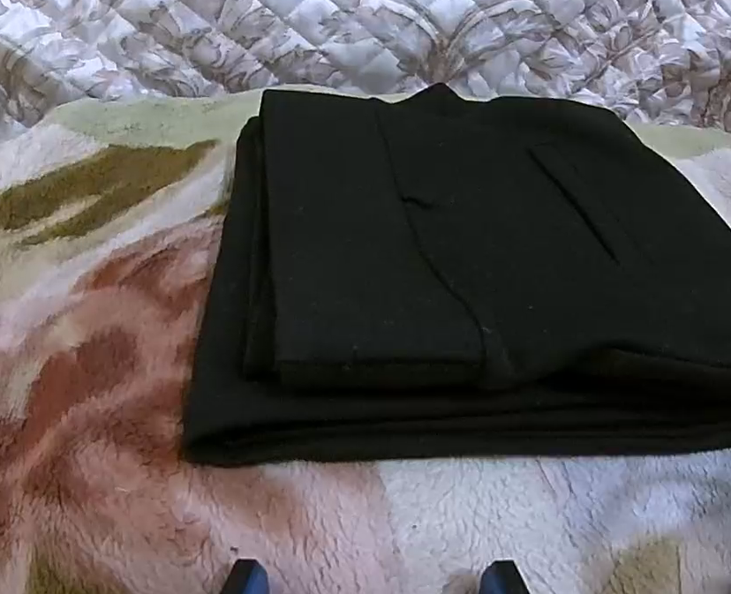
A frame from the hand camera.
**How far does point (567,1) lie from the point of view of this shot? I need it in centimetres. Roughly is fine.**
The depth is 36 cm.

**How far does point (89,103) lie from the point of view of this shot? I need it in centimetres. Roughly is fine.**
The depth is 32 cm.

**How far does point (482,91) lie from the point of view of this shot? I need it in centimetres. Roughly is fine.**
The depth is 40 cm.

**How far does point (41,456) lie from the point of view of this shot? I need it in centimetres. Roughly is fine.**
The depth is 13 cm.

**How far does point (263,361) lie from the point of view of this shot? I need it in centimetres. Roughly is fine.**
The depth is 13 cm.

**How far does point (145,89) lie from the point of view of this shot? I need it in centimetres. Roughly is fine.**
The depth is 36 cm.

